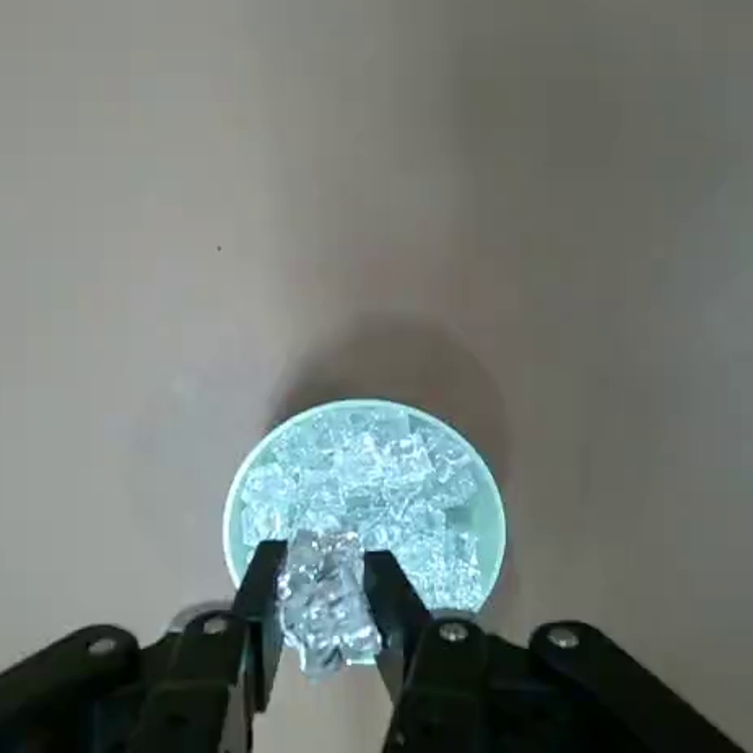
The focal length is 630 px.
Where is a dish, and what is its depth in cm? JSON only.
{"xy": [366, 501], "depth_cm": 31.3}
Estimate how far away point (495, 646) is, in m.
0.10
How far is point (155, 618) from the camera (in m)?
0.36
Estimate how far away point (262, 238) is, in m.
0.33
